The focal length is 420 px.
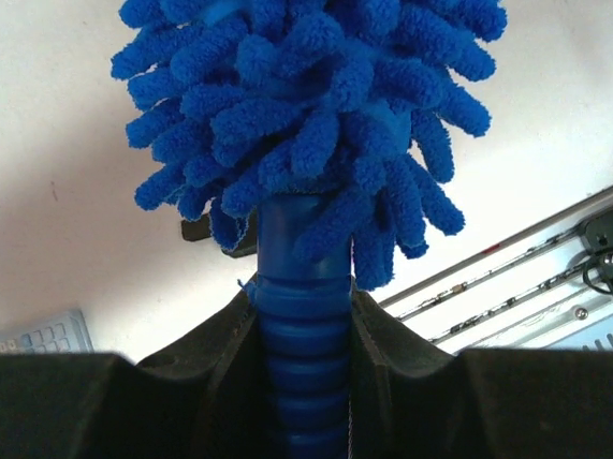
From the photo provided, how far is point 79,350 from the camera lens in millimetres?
361

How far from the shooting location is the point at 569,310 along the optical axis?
1.134 ft

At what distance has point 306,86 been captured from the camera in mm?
94

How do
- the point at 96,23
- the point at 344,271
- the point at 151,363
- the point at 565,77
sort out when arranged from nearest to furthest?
the point at 151,363
the point at 344,271
the point at 565,77
the point at 96,23

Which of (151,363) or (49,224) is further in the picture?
(49,224)

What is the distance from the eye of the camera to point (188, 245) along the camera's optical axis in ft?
1.21

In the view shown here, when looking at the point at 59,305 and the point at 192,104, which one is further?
the point at 59,305

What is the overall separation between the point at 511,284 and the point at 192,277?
27.1 centimetres

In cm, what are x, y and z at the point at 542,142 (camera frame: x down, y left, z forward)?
(-7.3, -19.7, 34.8)

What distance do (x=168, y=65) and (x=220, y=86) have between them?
16 mm

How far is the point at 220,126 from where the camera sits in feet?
0.29

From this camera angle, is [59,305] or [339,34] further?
[59,305]

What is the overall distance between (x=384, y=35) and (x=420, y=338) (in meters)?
0.07

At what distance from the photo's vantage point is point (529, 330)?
1.143 ft

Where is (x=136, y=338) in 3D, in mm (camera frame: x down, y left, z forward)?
(96, 149, 370)

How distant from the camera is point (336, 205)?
0.10 metres

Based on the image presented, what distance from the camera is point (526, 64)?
1.145 feet

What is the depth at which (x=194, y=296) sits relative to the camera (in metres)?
0.37

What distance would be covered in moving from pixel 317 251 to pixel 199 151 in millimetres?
37

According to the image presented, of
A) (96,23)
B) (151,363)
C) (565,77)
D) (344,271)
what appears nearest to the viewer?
(151,363)

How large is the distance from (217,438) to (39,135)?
405 mm

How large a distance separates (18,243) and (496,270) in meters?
0.42

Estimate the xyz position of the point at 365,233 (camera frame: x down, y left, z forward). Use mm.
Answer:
(1, -15, 106)
